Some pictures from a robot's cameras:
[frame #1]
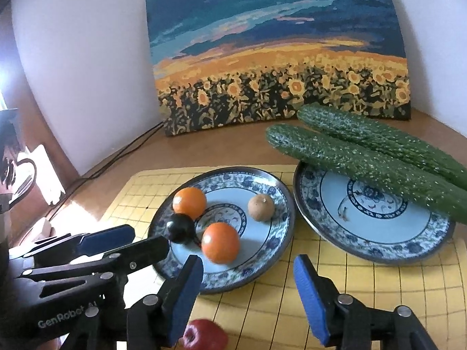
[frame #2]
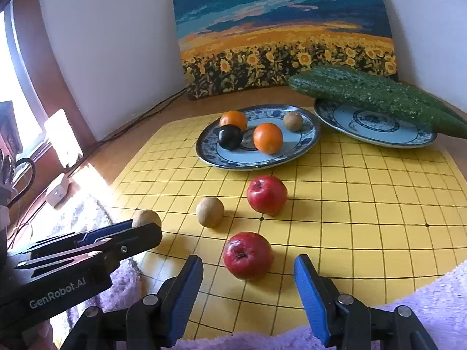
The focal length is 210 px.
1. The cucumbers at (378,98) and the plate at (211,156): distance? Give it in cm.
approximately 21.2 cm
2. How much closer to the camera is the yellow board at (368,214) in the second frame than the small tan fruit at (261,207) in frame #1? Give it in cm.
3.1 cm
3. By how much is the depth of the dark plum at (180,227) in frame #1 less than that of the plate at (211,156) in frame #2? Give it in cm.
4.9 cm
